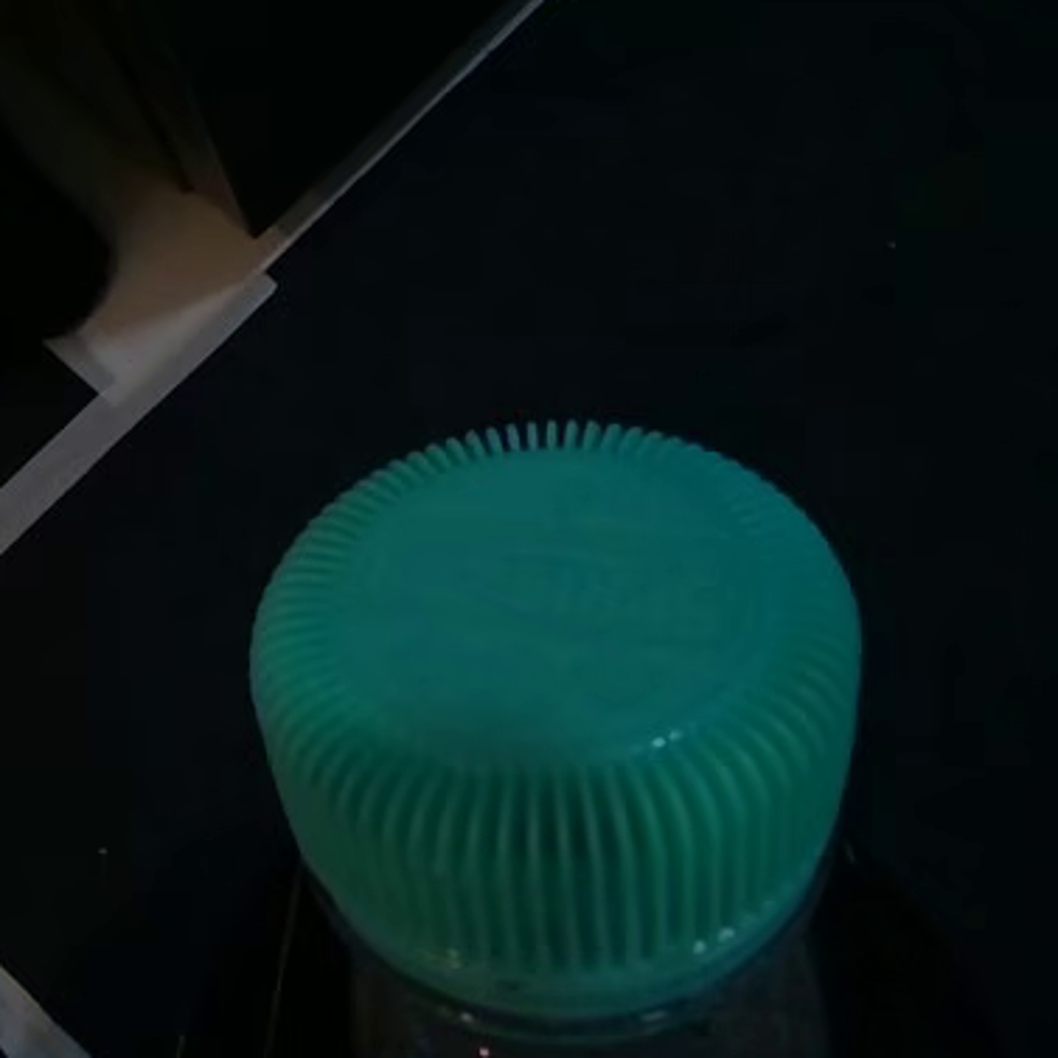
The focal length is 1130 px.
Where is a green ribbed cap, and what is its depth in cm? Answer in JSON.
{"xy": [554, 655], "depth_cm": 6.5}
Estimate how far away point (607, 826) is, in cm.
6.1
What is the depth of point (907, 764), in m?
0.587
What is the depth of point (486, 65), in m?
0.663
